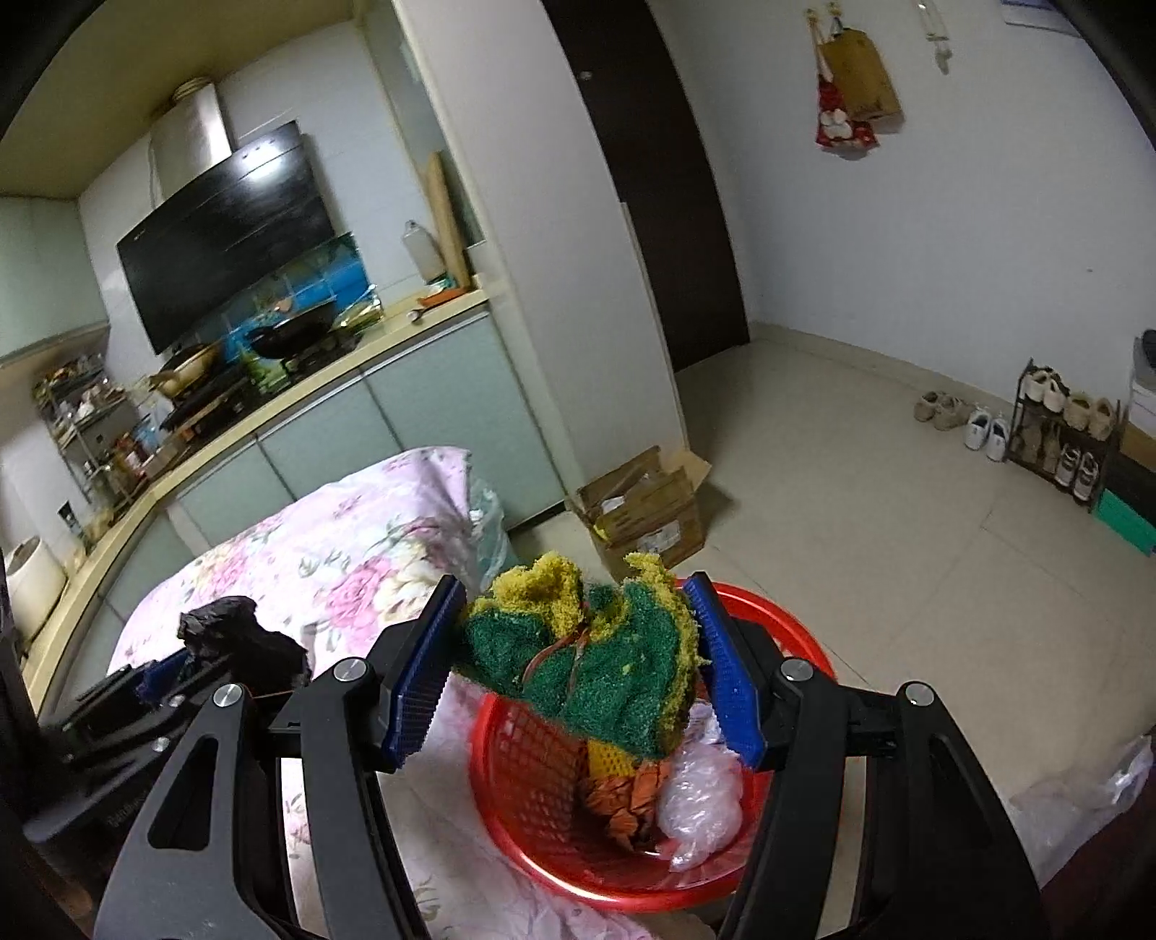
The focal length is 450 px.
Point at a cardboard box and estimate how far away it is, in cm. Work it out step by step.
Pixel: (640, 507)
Endpoints: (594, 544), (699, 485)
Size in pixels = sqrt((699 - 594)**2 + (544 - 485)**2) = 120 px
Real size ~ 29.6 cm
Depth = focal length * real size / size in pixels = 450 * 29.6 / 120 = 111.0 cm
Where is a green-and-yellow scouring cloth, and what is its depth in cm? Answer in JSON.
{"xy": [607, 661], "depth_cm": 8.5}
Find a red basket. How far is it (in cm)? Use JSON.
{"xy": [524, 761], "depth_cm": 23.7}
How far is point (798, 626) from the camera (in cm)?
22.1
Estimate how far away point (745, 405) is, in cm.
167.6
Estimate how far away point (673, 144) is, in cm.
161.4
